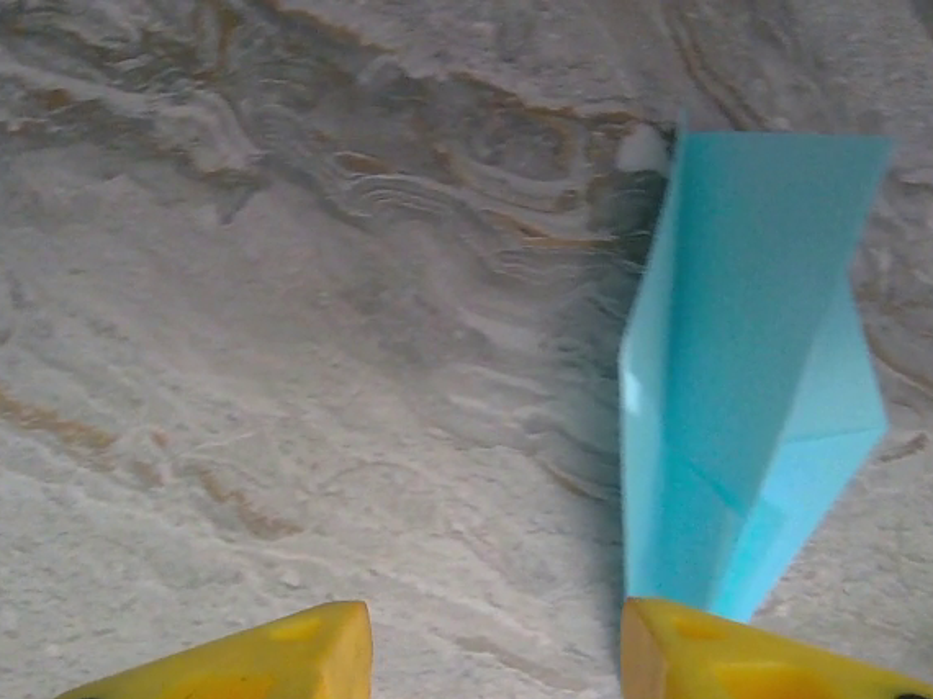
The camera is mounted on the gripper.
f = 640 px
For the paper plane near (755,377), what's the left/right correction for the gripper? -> right: 71 millimetres
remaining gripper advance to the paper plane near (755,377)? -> 91 millimetres
